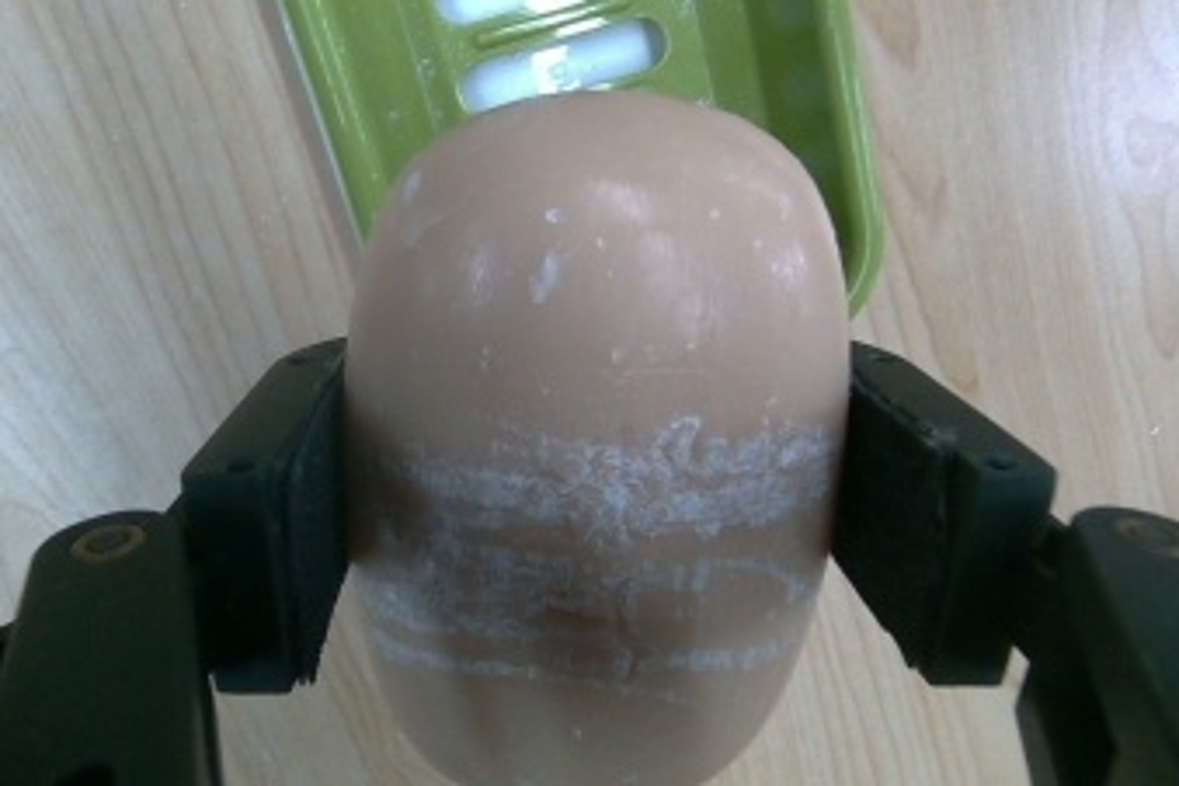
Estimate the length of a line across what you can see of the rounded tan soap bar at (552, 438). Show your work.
Physical size: about 5.0 cm
Edge pixels: (346, 438), (839, 438)
Apparent size = 839 - 346 = 493 px
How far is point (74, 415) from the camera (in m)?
0.160
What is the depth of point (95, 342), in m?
0.158
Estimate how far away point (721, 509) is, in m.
0.069
